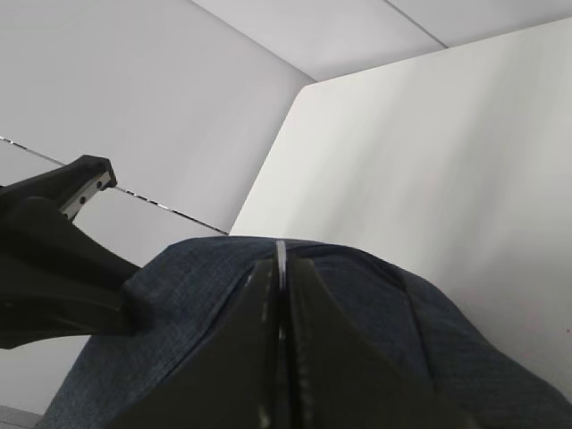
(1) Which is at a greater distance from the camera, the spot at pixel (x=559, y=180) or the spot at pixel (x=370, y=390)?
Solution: spot at pixel (x=559, y=180)
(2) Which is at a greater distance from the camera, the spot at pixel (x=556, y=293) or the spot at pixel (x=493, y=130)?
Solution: spot at pixel (x=493, y=130)
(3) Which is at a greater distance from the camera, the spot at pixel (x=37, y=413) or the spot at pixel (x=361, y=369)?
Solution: spot at pixel (x=37, y=413)
